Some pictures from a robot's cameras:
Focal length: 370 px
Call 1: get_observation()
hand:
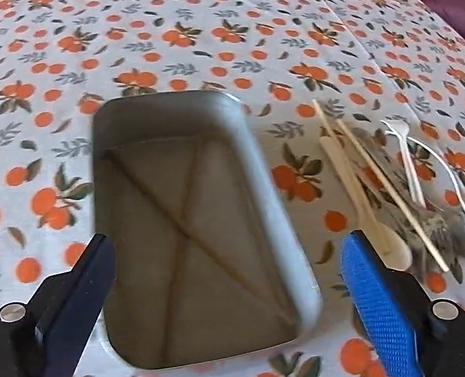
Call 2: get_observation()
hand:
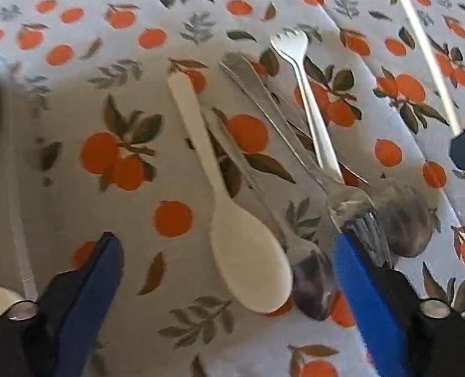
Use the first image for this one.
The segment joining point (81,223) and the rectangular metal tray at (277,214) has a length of 15.1 centimeters.
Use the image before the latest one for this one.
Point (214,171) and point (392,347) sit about 25.1 centimeters from each other.
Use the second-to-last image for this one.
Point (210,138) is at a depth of 33.8 centimeters.
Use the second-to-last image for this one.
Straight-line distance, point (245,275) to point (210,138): 13.5 centimeters.
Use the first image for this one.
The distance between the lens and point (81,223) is 27.4 centimeters.
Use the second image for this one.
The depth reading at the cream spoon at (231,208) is 20.0 centimeters.
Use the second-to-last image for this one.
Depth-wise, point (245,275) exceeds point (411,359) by 19.6 centimeters.
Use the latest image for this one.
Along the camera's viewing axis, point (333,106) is 23.9 centimeters out.
